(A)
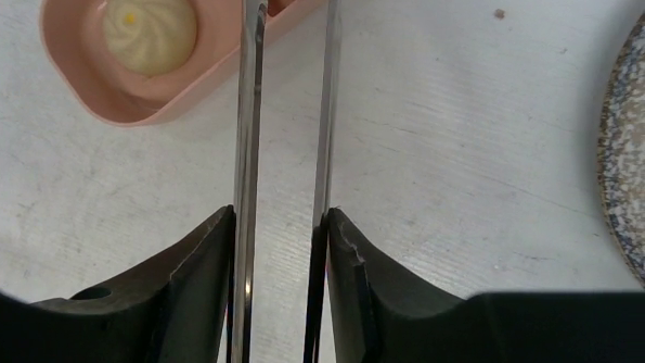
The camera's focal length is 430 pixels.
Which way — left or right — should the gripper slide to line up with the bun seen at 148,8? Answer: left
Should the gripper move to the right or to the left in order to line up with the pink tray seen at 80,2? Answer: left
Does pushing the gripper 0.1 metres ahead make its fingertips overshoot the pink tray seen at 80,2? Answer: No
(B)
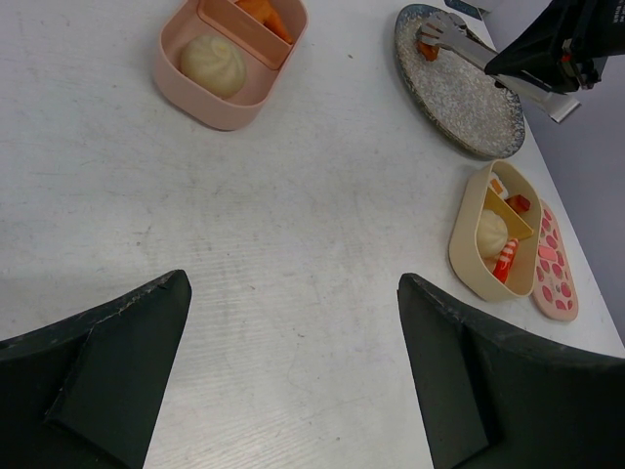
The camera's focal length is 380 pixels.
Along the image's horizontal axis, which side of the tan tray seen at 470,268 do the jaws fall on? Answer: left
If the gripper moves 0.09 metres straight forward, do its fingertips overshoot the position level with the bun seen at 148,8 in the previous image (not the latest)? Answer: No
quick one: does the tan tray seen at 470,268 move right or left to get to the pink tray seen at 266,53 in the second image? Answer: left
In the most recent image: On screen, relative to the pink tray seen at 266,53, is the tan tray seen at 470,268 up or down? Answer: down
